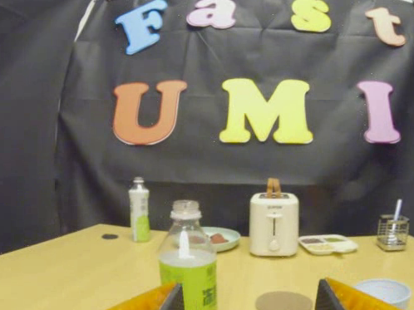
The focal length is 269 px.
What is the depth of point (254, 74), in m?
1.001
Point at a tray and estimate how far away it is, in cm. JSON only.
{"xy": [327, 244], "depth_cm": 71.2}
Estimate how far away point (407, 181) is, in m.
0.924
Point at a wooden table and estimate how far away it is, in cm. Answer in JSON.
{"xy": [38, 281], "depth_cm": 34.6}
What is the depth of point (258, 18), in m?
1.008
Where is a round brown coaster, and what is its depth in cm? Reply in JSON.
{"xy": [283, 305], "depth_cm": 38.1}
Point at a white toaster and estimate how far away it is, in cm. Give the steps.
Pixel: (274, 224)
Edge pixels: (249, 218), (298, 218)
Size in the image = 298 - 249 = 49 px
Real size ~ 12.7 cm
Depth = focal length * real size / size in the image = 269 * 12.7 / 49 = 69.7 cm
